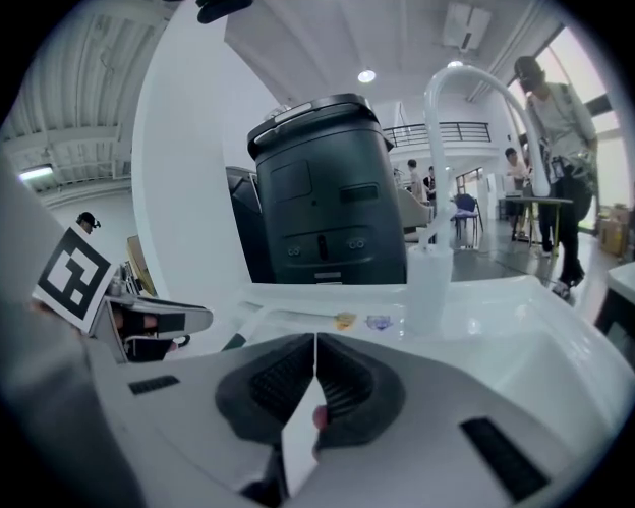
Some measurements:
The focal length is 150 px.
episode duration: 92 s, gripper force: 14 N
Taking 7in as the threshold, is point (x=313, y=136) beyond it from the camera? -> yes
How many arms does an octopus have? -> An octopus has eight arms.
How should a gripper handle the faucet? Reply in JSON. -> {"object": "faucet", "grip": "gentle", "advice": "Move it slowly and avoid forcing or bending the spout"}
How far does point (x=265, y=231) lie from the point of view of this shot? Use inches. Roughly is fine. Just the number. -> 25
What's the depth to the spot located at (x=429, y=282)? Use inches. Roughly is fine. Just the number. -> 6
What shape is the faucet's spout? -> A tall, curved arch
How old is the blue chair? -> The photo doesn't show how old the chair is, so I can't tell.
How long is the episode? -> The episode lasts 92 s.
